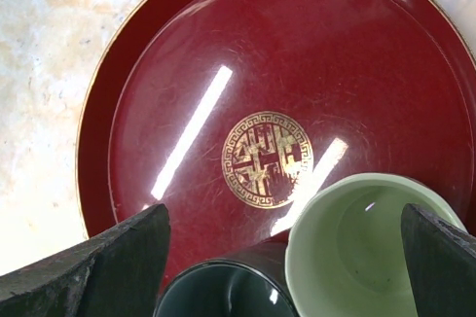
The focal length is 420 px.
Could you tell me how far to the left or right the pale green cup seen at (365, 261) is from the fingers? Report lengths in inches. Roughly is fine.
Right 2 inches
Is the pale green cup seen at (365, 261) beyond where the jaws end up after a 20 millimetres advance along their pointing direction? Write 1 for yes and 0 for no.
1
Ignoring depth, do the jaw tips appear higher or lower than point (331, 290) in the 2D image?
Higher
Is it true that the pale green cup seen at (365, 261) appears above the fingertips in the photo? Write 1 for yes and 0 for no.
0
